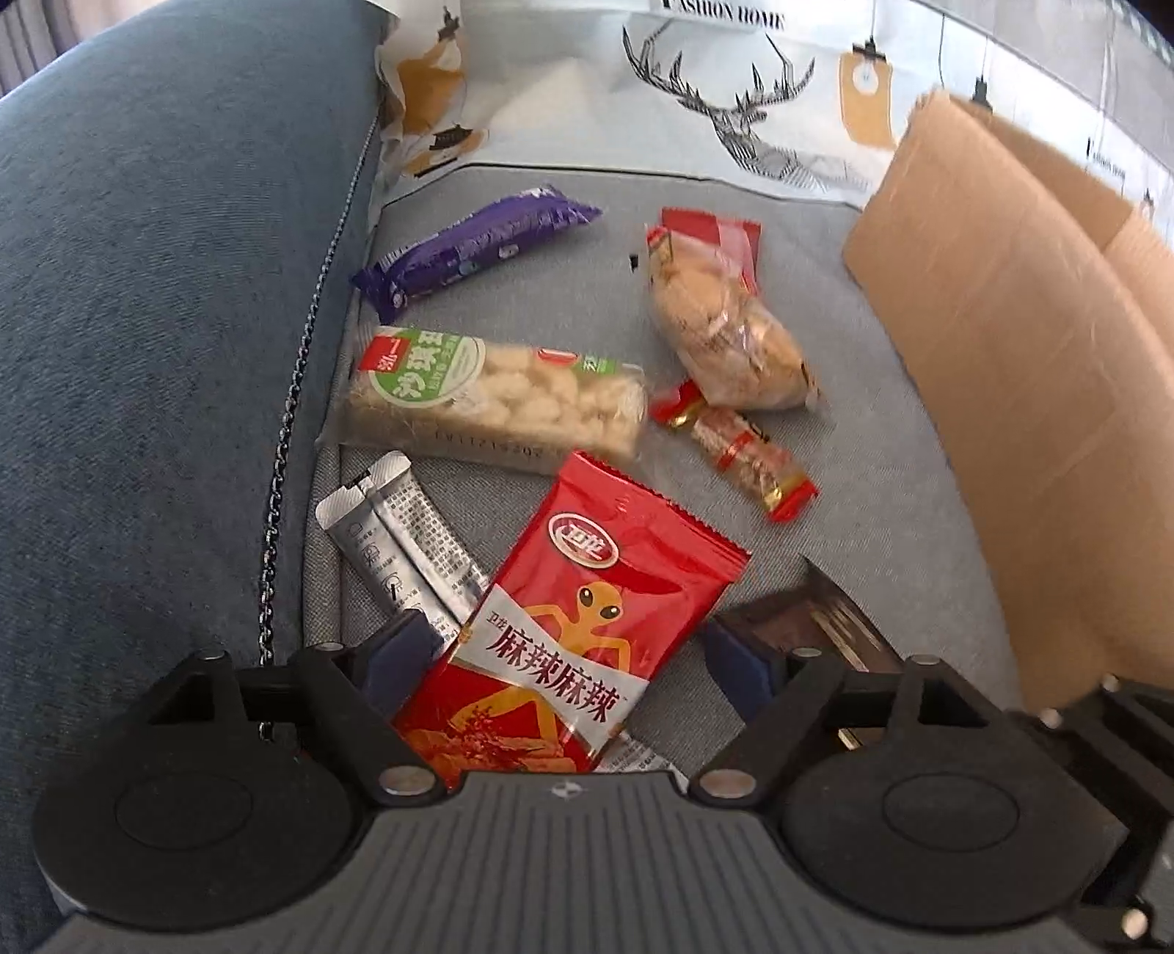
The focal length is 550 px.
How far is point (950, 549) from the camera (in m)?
0.200
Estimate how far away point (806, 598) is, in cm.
17.8
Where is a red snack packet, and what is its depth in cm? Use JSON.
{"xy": [613, 574], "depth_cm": 15.5}
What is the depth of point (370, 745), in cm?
6.6
